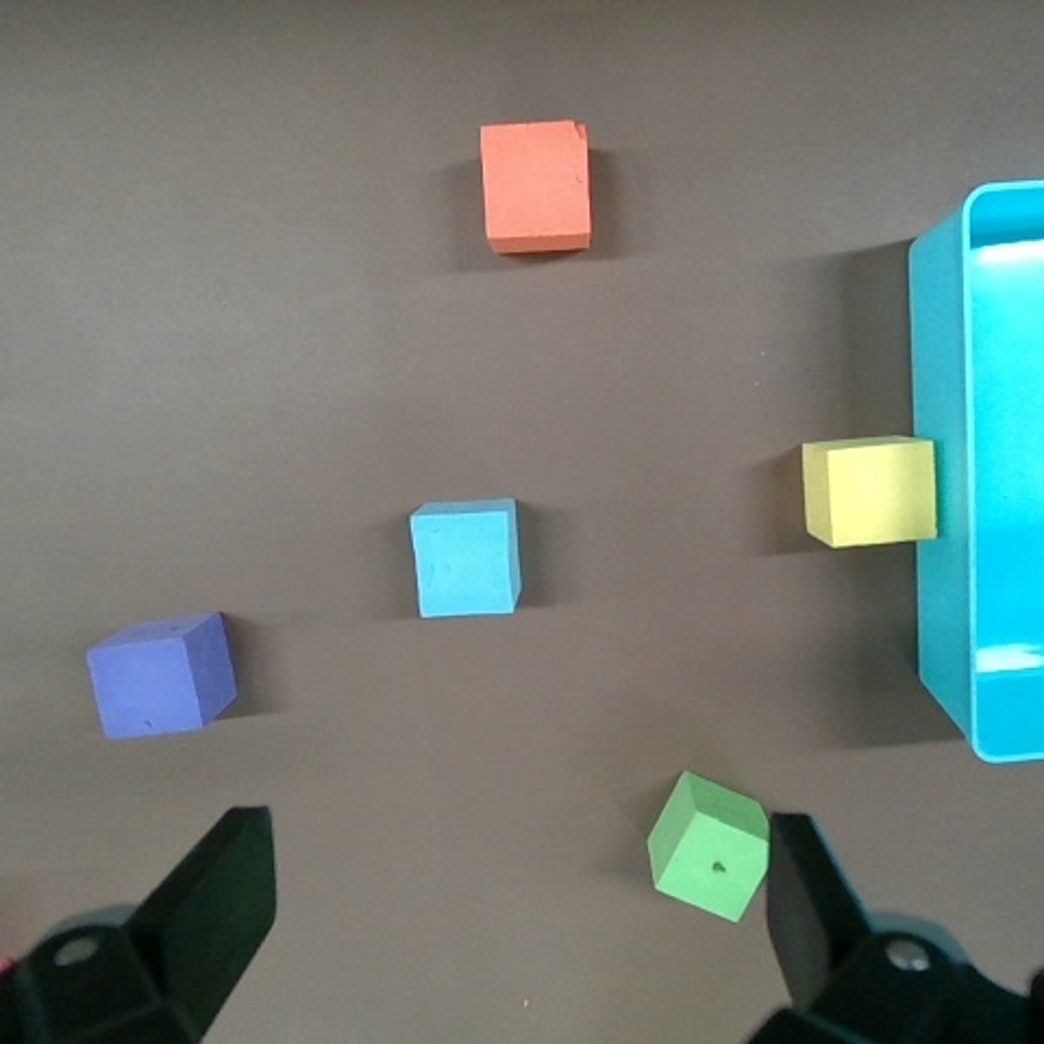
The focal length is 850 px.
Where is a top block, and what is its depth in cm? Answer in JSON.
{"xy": [531, 162], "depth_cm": 47.2}
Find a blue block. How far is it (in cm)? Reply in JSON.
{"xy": [159, 675], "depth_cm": 51.7}
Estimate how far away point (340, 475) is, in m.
0.558
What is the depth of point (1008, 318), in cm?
54.4
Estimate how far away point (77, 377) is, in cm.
54.4
